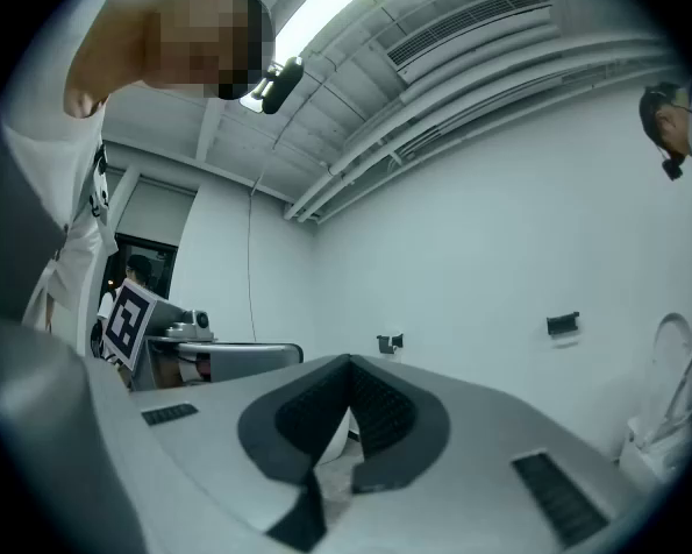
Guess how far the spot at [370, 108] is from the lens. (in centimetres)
Maybe 112.0 cm.
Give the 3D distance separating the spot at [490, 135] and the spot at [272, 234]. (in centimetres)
It's about 237.9 cm.
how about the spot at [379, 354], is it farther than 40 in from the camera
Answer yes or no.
yes
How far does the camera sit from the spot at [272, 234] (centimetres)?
Depth: 199.7 cm.
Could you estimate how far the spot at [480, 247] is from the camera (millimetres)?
935 mm from the camera.
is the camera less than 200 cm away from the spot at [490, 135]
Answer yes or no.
yes
